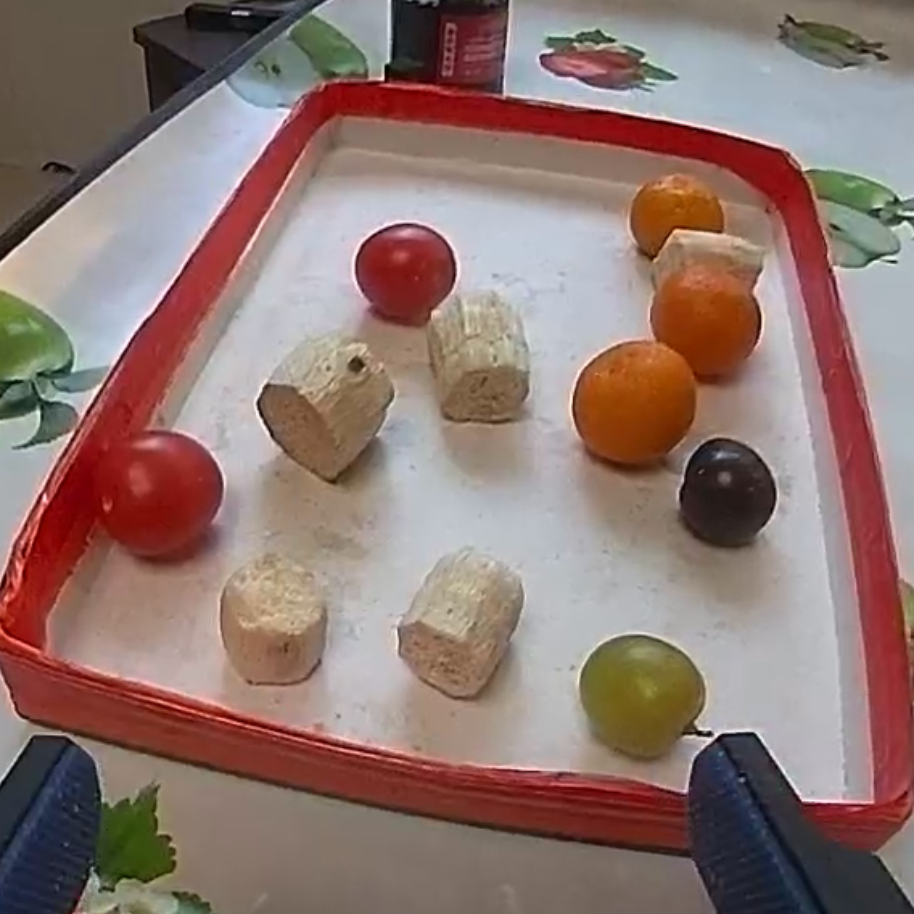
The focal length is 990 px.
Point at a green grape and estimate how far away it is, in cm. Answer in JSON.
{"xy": [642, 692], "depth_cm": 20.6}
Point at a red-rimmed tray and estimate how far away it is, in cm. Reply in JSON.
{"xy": [105, 641], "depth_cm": 23.4}
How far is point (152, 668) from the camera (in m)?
0.229
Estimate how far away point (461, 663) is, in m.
0.215
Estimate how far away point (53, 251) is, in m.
0.324
